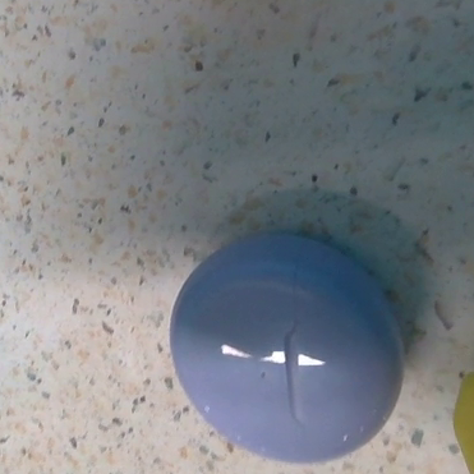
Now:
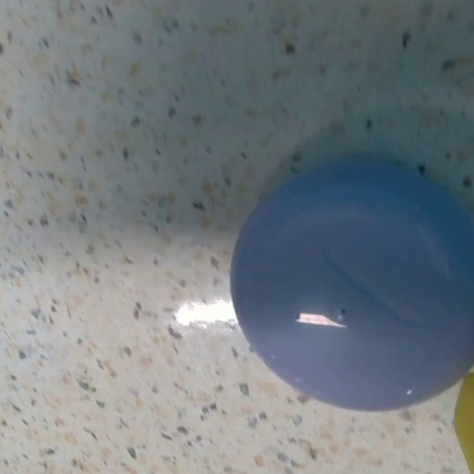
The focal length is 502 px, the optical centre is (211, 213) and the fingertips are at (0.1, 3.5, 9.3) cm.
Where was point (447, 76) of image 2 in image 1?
[332, 92]
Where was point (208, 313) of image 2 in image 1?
[136, 310]
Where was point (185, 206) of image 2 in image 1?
[114, 209]
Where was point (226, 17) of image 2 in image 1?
[145, 37]
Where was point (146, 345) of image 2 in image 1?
[83, 339]
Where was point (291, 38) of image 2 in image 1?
[200, 57]
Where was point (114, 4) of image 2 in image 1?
[52, 24]
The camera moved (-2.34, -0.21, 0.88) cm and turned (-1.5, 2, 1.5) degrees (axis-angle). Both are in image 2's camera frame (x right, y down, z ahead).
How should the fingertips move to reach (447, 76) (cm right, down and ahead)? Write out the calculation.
Match in image 1: (332, 92)
Lens distortion: small
Without the rotation = (332, 92) rotated by (1.5, -2, -1.5) degrees = (311, 76)
Shift in x = 311 − 447 = -136 px
Pixels from centre = 311 − 211 = 100 px
Depth = (focal length × move right − pixels from centre × move ahead) ÷ shift = (502 × (-2.34) − 100 × 0.88) ÷ (-136) = (-1174.68 − 88) ÷ (-136) = -1262.68 ÷ (-136) = 9.3 cm
Right of the camera = (x − centre x) × depth ÷ focal length = (447 − 211) × 9.3 ÷ 502 = 4.4 cm
Down from the camera = (y − centre y) × depth ÷ focal length = (76 − 213) × 9.3 ÷ 502 = -2.5 cm
Offset = (right, down, depth) − fingertips = (4.4, -2.5, 9.3) − (0.1, 3.5, 9.3) = (4.3, -6.0, 0.0) cm
Would the fingertips close on that exact spot? no
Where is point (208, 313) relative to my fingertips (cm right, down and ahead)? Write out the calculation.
Match in image 1: (136, 310)
Lens distortion: small
Without the rotation = (136, 310) rotated by (1.5, -2, -1.5) degrees = (121, 299)
Shift in x = 121 − 208 = -87 px
Pixels from centre = 121 − 211 = -90 px
Depth = (focal length × move right − pixels from centre × move ahead) ÷ shift = (502 × (-2.34) − (-90) × 0.88) ÷ (-87) = (-1174.68 − (-79.2)) ÷ (-87) = -1095.48 ÷ (-87) = 12.6 cm
Right of the camera = (x − centre x) × depth ÷ focal length = (208 − 211) × 12.6 ÷ 502 = -0.1 cm
Down from the camera = (y − centre y) × depth ÷ focal length = (313 − 213) × 12.6 ÷ 502 = 2.5 cm
Offset = (right, down, depth) − fingertips = (-0.1, 2.5, 12.6) − (0.1, 3.5, 9.3) = (-0.2, -1.0, 3.3) cm
Would the fingertips close on that exact spot? no
